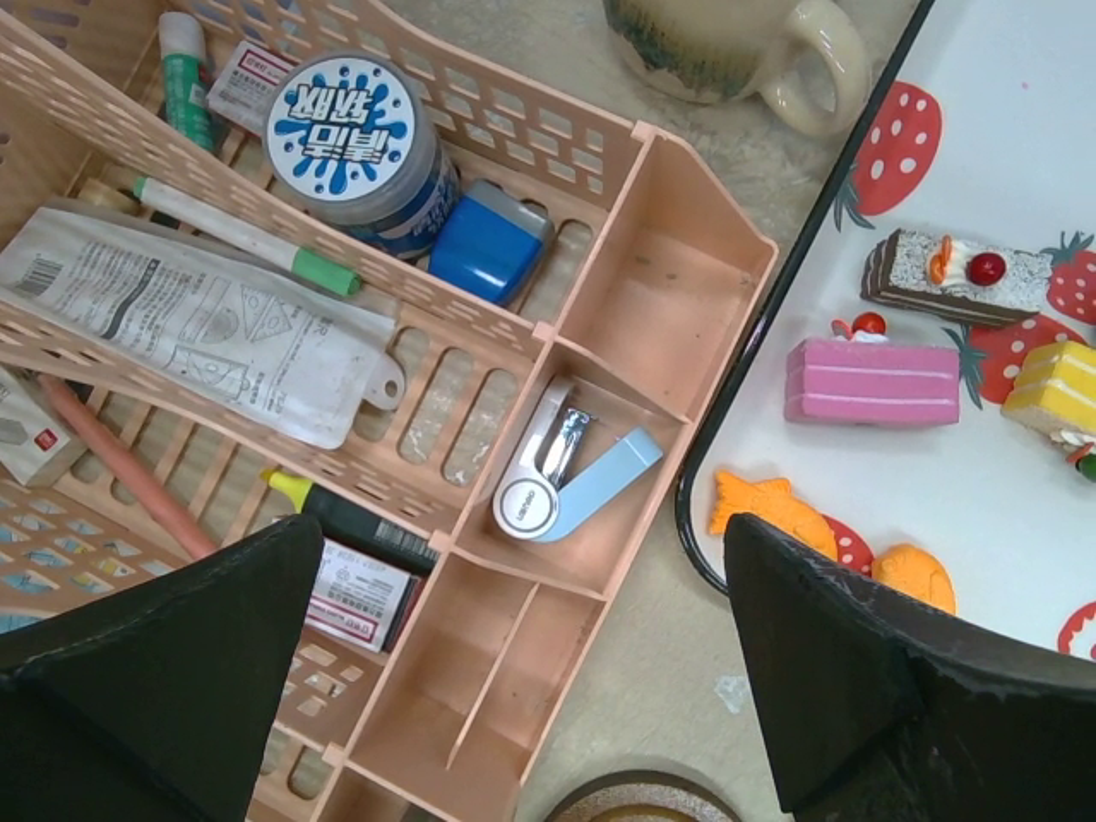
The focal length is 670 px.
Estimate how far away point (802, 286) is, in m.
0.31
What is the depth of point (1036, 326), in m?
0.30
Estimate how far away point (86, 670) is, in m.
0.07
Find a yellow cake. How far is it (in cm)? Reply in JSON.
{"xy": [1052, 401], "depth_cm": 27.6}
